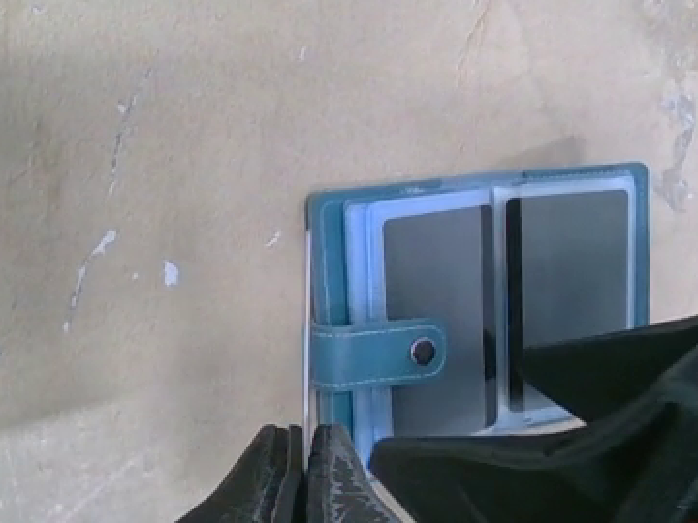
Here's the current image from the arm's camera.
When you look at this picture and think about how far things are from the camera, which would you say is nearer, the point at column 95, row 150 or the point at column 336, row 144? The point at column 95, row 150
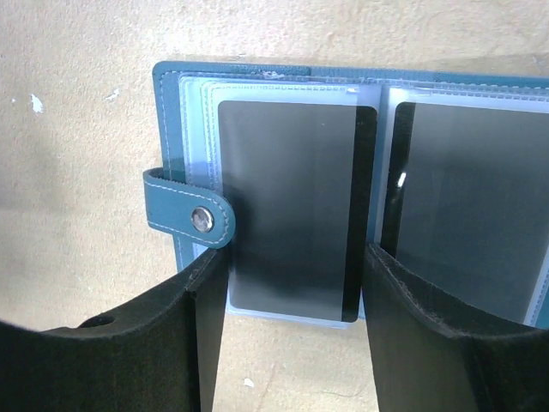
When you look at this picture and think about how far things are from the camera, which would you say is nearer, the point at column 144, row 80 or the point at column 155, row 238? The point at column 144, row 80
